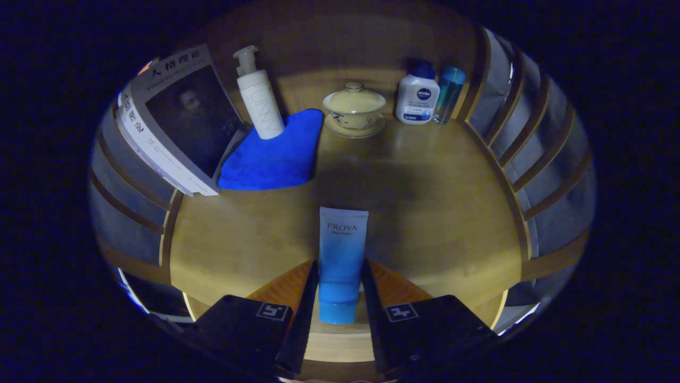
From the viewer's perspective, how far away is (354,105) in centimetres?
17.3

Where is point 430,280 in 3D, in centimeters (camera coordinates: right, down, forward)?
(8.1, 9.3, 12.8)

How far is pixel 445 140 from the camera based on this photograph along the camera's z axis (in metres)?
0.225

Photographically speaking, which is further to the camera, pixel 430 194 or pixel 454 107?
pixel 454 107

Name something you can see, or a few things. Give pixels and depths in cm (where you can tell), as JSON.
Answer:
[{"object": "blue cosmetic tube", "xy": [341, 260], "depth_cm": 12.3}, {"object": "clear teal bottle", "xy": [449, 93]}, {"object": "grey book", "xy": [175, 119]}, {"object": "cream lidded tea bowl", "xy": [354, 109], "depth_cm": 17.5}, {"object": "white pump bottle", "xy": [258, 98], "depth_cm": 16.7}, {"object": "wooden countertop", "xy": [451, 213], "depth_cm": 16.3}]

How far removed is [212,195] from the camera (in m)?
0.192

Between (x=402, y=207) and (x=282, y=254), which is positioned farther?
(x=402, y=207)

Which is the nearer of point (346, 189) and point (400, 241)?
point (400, 241)

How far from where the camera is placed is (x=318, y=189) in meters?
0.189

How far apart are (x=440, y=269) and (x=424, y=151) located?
0.174 m

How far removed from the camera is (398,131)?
236mm

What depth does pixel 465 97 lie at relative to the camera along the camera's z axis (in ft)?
0.635

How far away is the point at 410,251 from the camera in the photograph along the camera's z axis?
14.6cm

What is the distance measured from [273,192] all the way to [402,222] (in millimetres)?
148

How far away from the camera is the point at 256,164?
0.190m

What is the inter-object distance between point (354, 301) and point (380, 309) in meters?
0.057

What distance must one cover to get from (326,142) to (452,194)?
0.184 m

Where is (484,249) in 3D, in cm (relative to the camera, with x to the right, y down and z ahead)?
(15.8, 7.2, 13.4)
